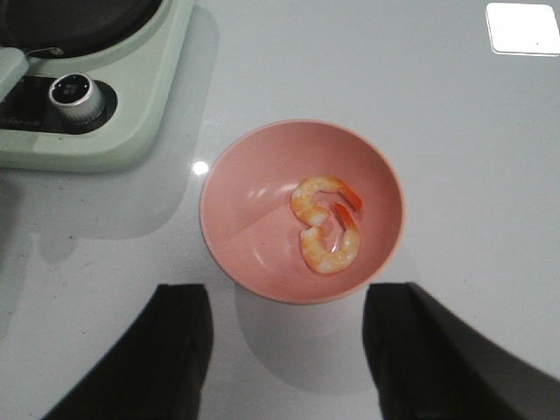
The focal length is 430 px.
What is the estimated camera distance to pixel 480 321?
30.2 centimetres

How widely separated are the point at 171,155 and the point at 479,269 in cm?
26.2

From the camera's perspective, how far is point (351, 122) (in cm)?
38.5

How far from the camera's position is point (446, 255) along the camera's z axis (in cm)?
32.5

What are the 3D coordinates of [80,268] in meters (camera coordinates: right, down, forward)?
(-0.151, 0.052, 0.332)

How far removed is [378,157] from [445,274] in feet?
0.332

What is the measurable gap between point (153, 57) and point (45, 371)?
24.4cm

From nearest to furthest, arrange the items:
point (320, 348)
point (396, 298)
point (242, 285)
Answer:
point (396, 298) < point (242, 285) < point (320, 348)

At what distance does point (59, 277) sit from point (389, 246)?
0.799 feet

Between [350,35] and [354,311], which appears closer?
[354,311]

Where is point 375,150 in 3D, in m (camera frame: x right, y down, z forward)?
(0.069, -0.034, 0.301)

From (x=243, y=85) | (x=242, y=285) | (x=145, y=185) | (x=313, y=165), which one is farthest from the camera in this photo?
(x=243, y=85)

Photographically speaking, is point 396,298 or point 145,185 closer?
point 396,298

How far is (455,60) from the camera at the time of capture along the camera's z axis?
412mm

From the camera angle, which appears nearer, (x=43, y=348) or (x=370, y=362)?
(x=370, y=362)

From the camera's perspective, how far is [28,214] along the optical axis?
0.353 metres

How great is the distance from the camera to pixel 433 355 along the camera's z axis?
0.085 m

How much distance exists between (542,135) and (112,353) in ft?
1.297

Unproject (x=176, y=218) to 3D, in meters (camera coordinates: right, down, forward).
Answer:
(-0.082, 0.015, 0.348)

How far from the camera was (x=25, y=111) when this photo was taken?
1.064 feet

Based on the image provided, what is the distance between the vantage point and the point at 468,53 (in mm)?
415

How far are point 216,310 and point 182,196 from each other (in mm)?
100

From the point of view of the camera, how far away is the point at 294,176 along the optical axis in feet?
1.120
